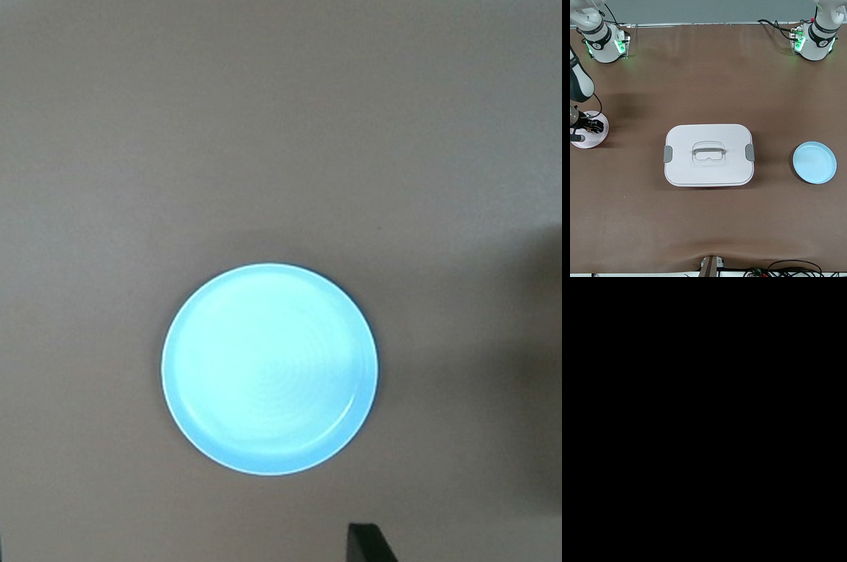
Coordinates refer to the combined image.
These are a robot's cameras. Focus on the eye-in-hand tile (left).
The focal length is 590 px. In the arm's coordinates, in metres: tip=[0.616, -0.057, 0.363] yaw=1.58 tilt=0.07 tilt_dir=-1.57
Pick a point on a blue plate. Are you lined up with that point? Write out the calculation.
Blue plate: pixel (268, 368)
Where the gripper would land: (227, 368)
Offset right in the image: about 0.036 m
Offset up in the image: about 0.000 m
Image right, in the arm's axes = (cos(yaw), sin(yaw)) = (cos(1.58), sin(1.58)) = (-0.009, 1.000)
Image up, in the arm's axes = (-sin(yaw), cos(yaw)) = (-1.000, -0.009)
Move = offset right * image right + offset up * image up = 0.036 * (-0.009, 1.000) + 0.000 * (-1.000, -0.009) = (0.000, 0.036) m
Goal = tip + move = (0.616, -0.057) + (0.000, 0.036) = (0.616, -0.021) m
Length of the move = sqrt(0.000^2 + 0.036^2) = 0.036 m
Lined up (within 0.02 m)? 0.036 >= 0.02, so no
